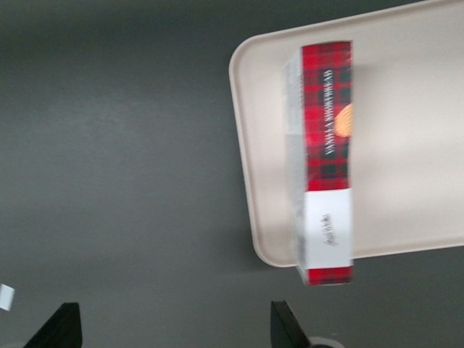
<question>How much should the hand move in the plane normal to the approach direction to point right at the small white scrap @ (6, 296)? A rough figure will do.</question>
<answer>It's 25cm left and 13cm down.</answer>
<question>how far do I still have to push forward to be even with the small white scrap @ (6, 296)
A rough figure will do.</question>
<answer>27cm or so.</answer>
